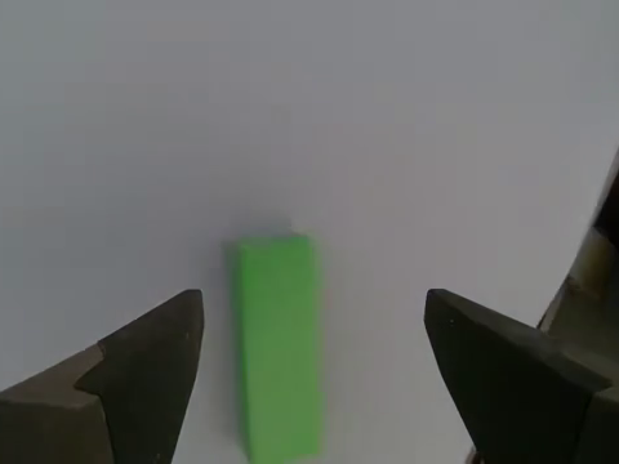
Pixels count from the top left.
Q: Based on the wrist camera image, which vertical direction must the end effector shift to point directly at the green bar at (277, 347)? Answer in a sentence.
In the wrist camera frame, the gripper points at the green bar at (277, 347) by going down.
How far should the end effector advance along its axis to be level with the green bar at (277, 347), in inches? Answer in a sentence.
The along-axis distance from the fingertips to the green bar at (277, 347) works out to 1.0 inches.
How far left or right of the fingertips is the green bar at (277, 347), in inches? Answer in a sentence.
To line the gripper up with the green bar at (277, 347), it needs to move 0.4 inches left.
